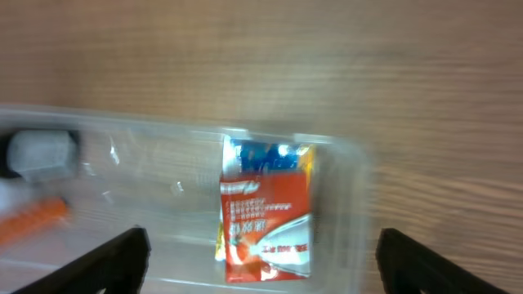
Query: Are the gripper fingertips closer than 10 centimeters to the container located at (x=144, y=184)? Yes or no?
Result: no
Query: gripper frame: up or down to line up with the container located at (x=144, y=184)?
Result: down
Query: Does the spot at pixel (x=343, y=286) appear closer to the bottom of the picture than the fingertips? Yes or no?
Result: yes
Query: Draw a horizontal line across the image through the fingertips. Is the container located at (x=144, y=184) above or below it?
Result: above
